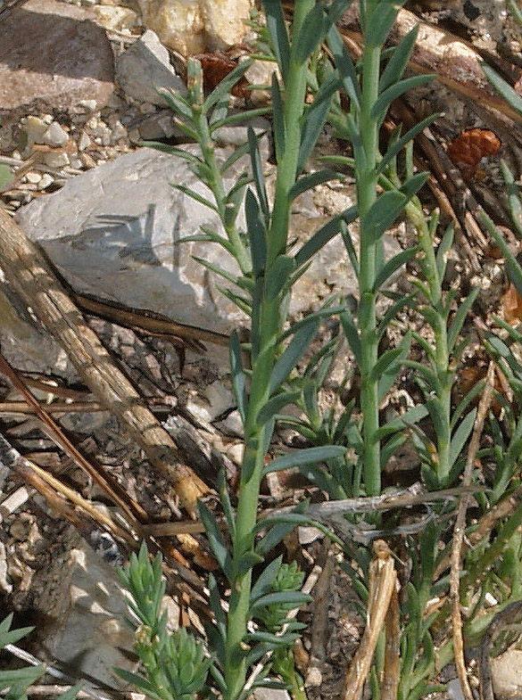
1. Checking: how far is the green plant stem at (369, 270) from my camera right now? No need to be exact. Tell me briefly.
24 cm.
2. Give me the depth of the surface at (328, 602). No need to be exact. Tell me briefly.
31 cm.
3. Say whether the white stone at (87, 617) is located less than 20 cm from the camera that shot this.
No
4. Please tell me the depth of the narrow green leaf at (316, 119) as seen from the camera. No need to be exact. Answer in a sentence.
It's about 22 cm away.
